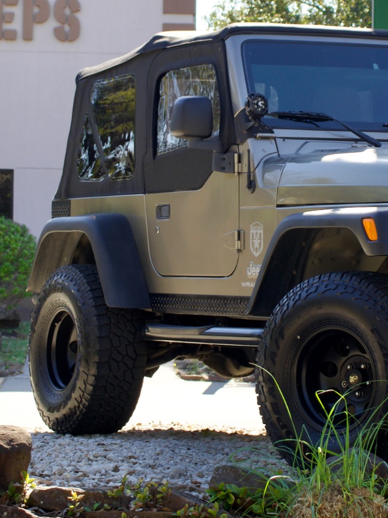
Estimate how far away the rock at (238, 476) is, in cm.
444.9
